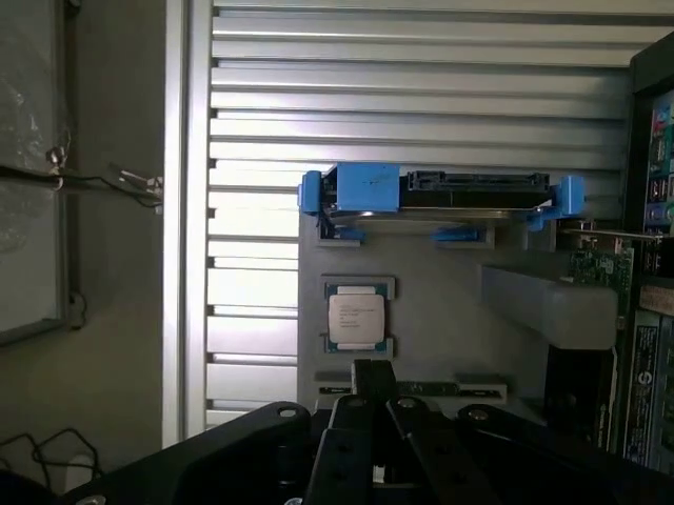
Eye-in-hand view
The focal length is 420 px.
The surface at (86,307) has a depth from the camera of 1.19 meters.
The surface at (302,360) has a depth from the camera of 0.33 meters.
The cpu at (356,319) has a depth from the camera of 0.32 meters.
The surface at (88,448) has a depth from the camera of 1.21 meters.
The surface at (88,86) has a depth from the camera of 1.13 meters.
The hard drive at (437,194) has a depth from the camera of 0.18 meters.
